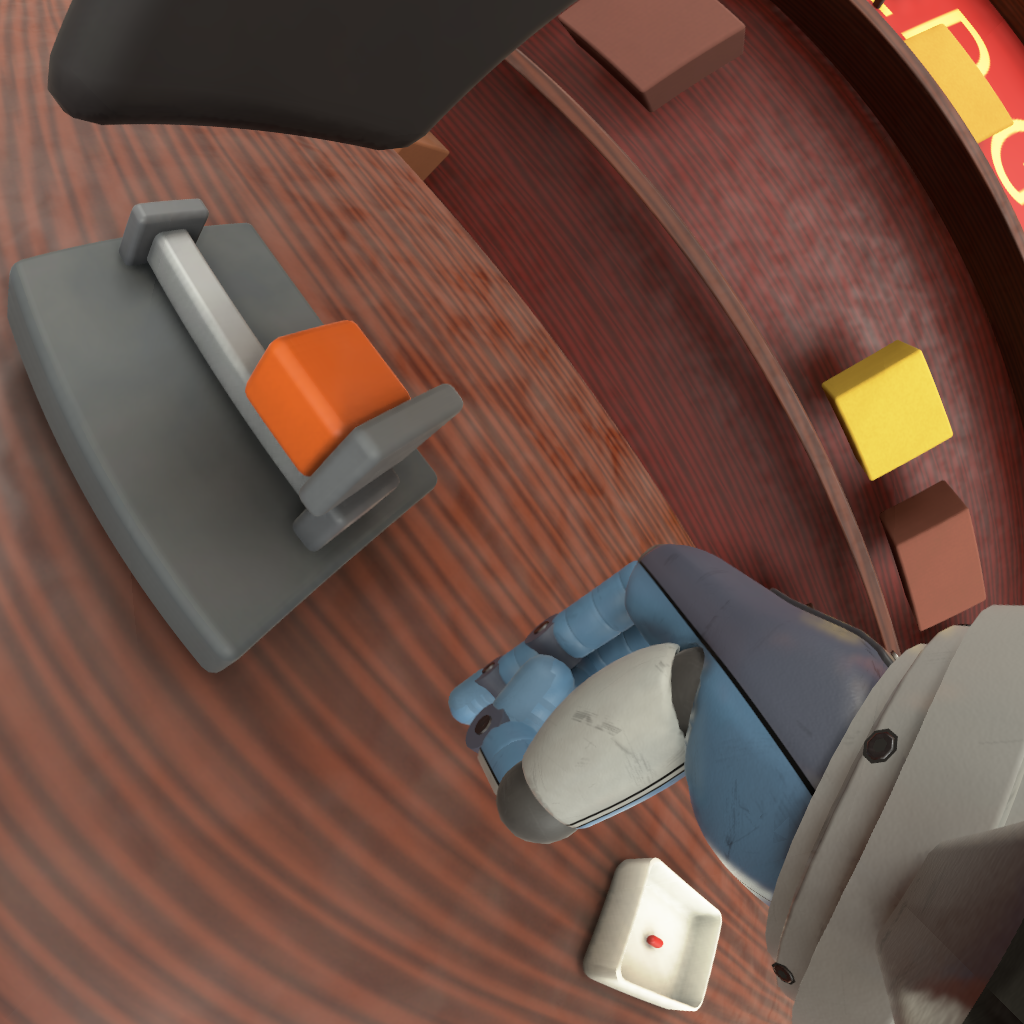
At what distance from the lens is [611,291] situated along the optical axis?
1.140 metres

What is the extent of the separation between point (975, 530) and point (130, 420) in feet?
5.594

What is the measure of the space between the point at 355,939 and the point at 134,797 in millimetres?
93

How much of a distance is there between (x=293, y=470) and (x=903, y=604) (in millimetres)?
1678

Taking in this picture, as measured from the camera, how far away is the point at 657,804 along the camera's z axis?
284mm

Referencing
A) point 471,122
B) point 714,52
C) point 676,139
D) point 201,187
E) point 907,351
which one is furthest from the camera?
point 471,122

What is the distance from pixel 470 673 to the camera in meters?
0.226

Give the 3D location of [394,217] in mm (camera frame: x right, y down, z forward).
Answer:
(-105, -263, 373)

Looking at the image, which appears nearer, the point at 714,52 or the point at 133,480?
the point at 133,480

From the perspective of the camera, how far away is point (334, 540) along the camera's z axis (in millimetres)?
151

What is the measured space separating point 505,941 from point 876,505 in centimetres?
139.3

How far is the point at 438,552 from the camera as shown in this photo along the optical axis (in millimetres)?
247

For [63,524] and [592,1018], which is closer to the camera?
[63,524]

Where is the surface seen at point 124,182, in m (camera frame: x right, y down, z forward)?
(-0.224, -0.191, 0.171)

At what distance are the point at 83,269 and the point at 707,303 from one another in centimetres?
122.1

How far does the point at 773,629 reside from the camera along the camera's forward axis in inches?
2.59

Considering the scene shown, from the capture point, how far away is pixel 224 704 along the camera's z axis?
0.452 ft

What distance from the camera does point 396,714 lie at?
18.7 cm

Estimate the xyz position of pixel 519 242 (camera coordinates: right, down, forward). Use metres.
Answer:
(0.020, -0.718, 1.163)

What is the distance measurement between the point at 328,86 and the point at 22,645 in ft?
0.604

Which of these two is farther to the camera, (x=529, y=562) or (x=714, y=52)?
(x=714, y=52)

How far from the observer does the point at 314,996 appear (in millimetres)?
99

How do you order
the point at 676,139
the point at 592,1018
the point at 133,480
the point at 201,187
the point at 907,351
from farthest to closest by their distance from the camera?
the point at 676,139 → the point at 907,351 → the point at 201,187 → the point at 592,1018 → the point at 133,480
